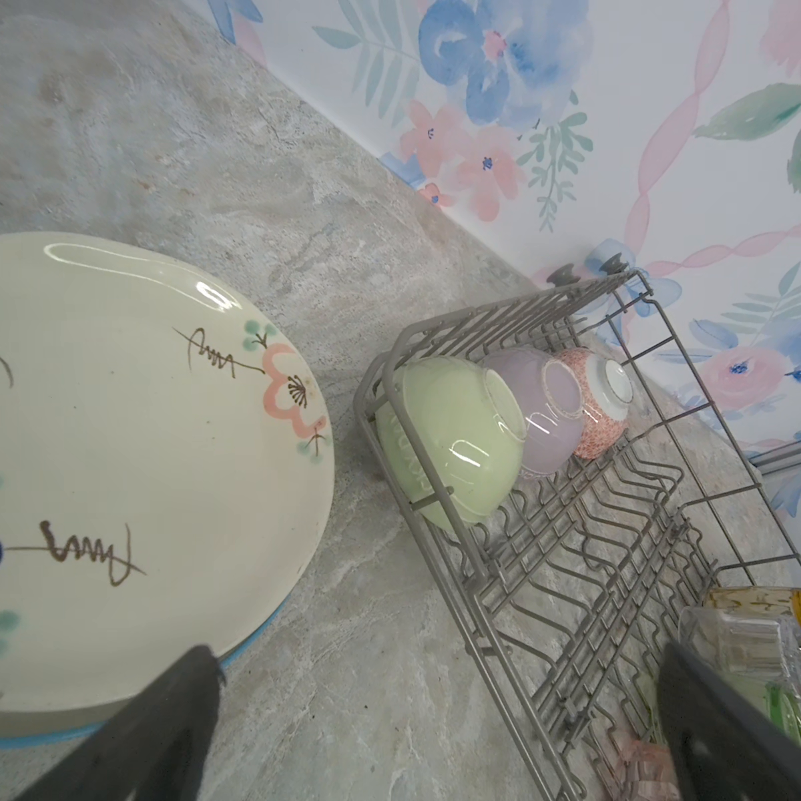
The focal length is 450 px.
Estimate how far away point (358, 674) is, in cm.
26.2
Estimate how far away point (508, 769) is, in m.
0.295
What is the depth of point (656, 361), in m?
0.691
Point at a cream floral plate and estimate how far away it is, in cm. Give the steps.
Location: (37, 451)
Edge pixels: (71, 233), (71, 737)
Size in the image = 737 - 233 = 504 px
Actual size: about 20.2 cm
Distance from the camera = focal length * actual size / size in the image = 450 * 20.2 / 504 = 18.0 cm
